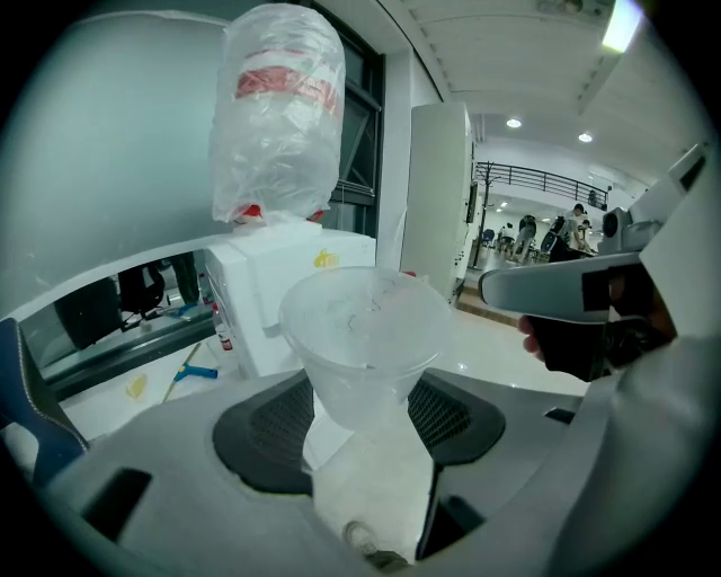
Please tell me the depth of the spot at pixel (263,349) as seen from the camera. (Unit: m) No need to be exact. 0.22 metres.
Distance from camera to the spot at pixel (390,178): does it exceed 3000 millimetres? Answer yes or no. No.
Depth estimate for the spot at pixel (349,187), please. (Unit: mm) 1103 millimetres.
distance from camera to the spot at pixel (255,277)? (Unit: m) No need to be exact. 0.18 metres.
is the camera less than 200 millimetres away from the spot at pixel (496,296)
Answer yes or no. Yes.
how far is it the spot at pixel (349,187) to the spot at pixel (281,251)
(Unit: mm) 1111 millimetres.
